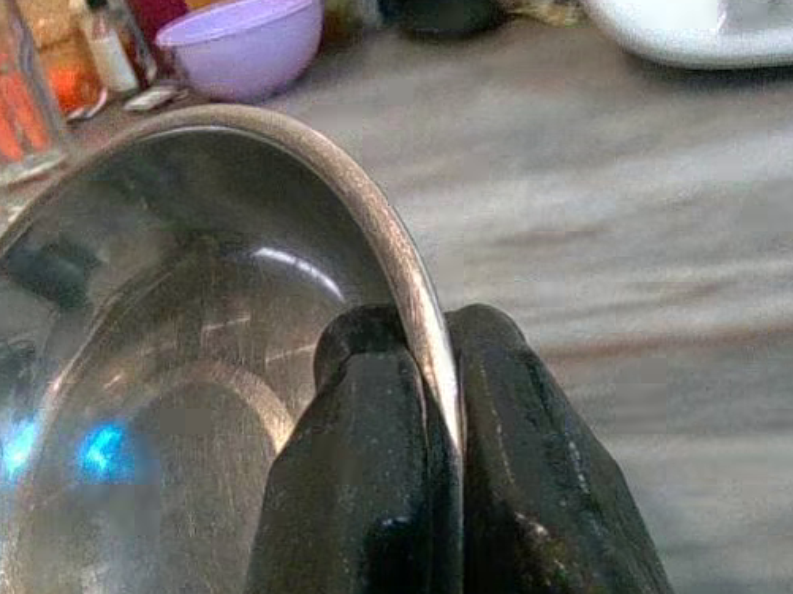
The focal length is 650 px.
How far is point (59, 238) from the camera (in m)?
0.16
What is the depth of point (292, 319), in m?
0.14
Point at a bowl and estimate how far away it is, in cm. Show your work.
Position in the image: (244, 46)
Edge pixels: (181, 69), (321, 25)
Size in pixels = √((321 − 181)² + (69 − 25)²) = 147 px
Physical size ≈ 11.0 cm
Distance = focal length × physical size ÷ size in pixels = 650 × 11.0 ÷ 147 = 48.6 cm
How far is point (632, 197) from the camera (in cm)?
24.5
